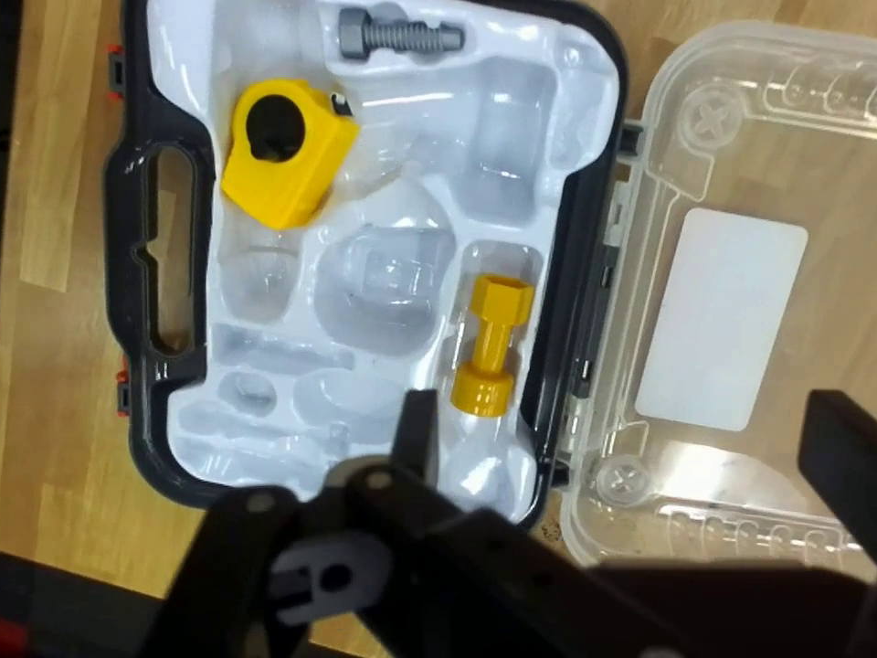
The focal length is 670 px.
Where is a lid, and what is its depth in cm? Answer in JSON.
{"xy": [849, 229], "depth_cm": 34.3}
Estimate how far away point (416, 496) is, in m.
0.110
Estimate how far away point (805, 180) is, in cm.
33.7
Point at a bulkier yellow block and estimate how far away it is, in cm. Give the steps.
Pixel: (292, 135)
Edge pixels: (247, 212), (313, 89)
Span in the image = √((313 − 247)² + (212 − 89)²) = 140 px
Physical span ≈ 6.4 cm
Depth = focal length × physical span / span in the image = 670 × 6.4 / 140 = 30.6 cm
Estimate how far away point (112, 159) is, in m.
0.309
